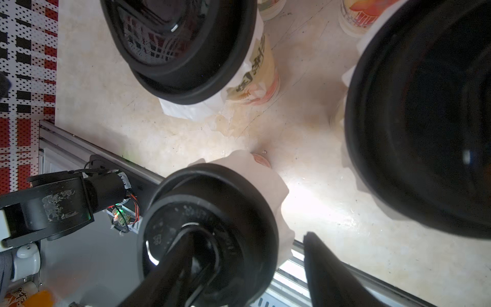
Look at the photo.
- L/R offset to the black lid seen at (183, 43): left by 3 cm
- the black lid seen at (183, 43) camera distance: 8 cm
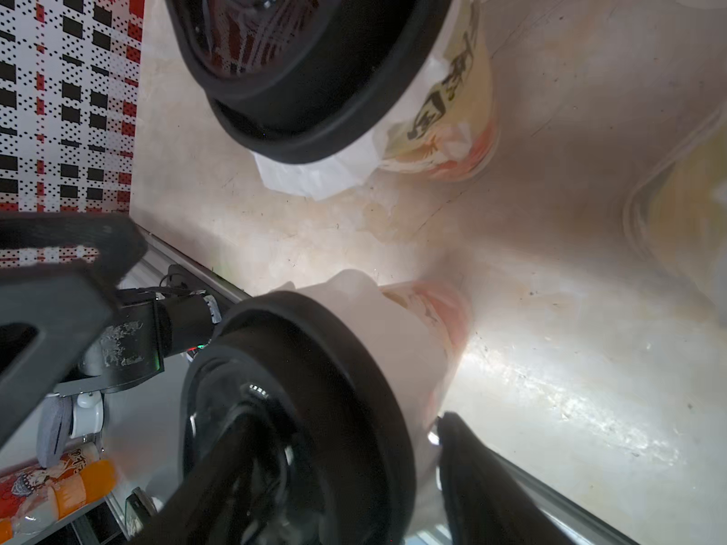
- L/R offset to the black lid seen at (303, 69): left by 1 cm
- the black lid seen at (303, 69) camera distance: 7 cm
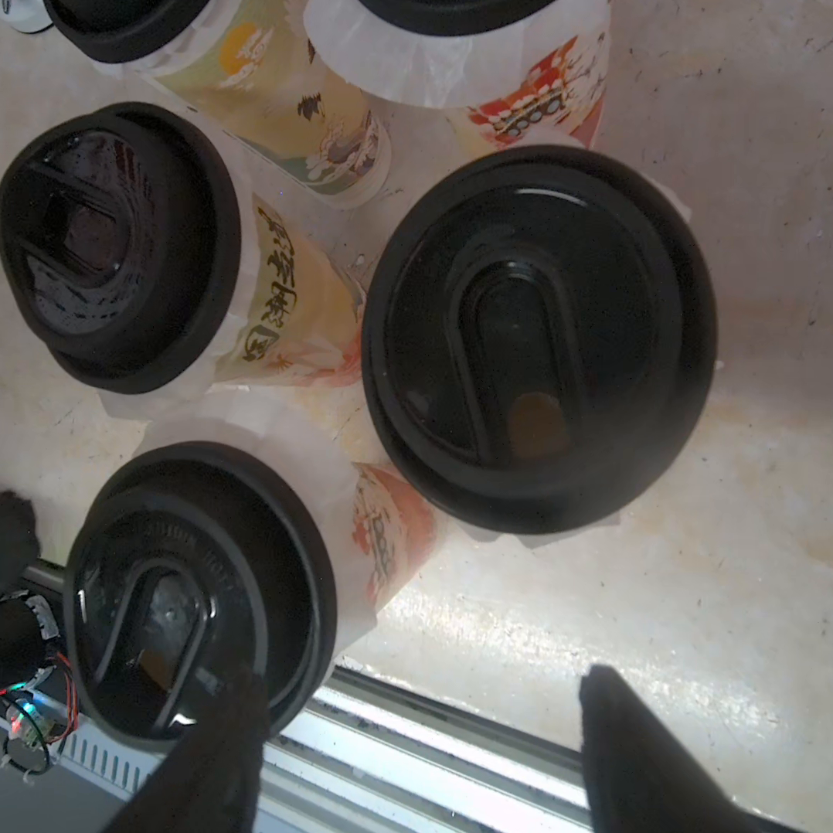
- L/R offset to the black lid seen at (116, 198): left by 10 cm
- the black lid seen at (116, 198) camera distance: 16 cm
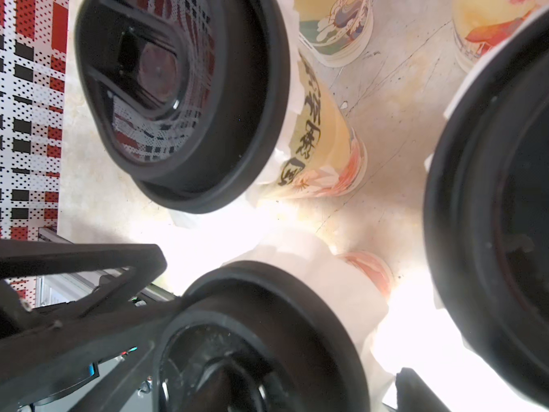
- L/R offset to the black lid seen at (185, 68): left by 4 cm
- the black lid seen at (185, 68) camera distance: 8 cm
